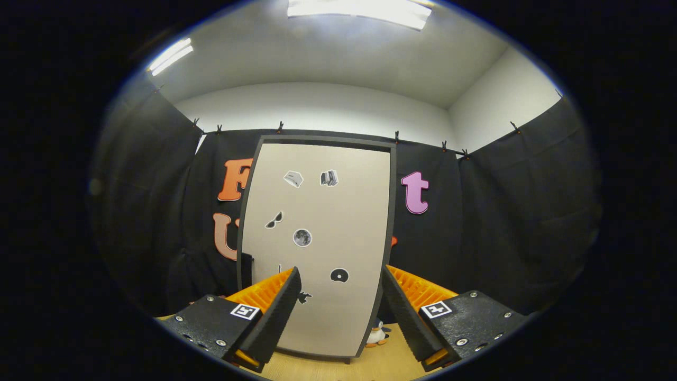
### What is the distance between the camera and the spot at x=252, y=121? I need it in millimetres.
The depth is 1201 mm.

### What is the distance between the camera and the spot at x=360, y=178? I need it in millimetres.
The depth is 415 mm.

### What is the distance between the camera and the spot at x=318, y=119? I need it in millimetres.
The depth is 1257 mm.

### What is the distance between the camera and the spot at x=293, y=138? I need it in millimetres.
The depth is 443 mm.

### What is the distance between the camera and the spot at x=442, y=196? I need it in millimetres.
The depth is 944 mm.

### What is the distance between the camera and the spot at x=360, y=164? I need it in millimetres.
The depth is 425 mm.

